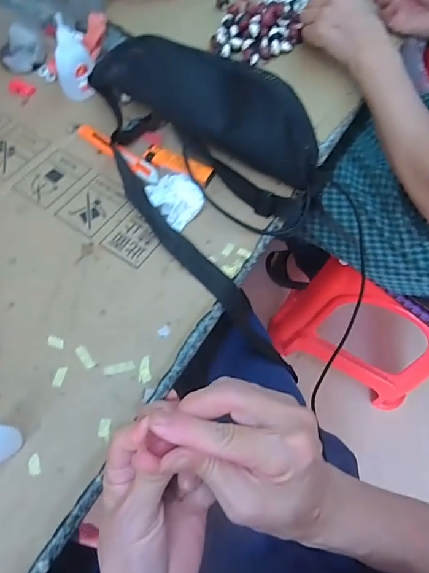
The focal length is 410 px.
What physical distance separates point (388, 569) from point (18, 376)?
312 mm

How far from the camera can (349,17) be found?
48.9 cm

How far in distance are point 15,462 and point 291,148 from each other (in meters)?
0.381

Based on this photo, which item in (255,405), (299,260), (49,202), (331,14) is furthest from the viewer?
(299,260)

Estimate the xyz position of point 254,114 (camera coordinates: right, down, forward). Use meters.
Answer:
(0.042, -0.180, 0.415)

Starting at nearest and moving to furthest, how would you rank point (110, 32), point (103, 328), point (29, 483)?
point (29, 483) → point (103, 328) → point (110, 32)

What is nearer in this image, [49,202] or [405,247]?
[49,202]

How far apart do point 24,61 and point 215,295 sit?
1.271ft

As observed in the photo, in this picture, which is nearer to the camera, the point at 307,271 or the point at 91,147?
the point at 91,147

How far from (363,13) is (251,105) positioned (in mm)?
226

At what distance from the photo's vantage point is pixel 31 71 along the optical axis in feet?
1.690

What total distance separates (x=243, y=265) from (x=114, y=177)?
17.7 centimetres

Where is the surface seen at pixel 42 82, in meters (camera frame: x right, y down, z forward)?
(-0.215, -0.257, 0.514)

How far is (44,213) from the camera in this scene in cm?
43.9

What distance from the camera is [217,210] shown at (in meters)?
0.437

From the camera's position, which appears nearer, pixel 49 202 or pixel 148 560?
pixel 148 560

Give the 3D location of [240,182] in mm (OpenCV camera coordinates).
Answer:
(29, -116, 443)

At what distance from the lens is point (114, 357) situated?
0.378 metres

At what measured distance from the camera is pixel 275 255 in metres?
1.089

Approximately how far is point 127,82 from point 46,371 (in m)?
0.345

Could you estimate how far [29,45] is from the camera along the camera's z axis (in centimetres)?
51.1

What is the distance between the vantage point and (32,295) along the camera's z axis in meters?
0.400

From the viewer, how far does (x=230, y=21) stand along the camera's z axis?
1.821ft
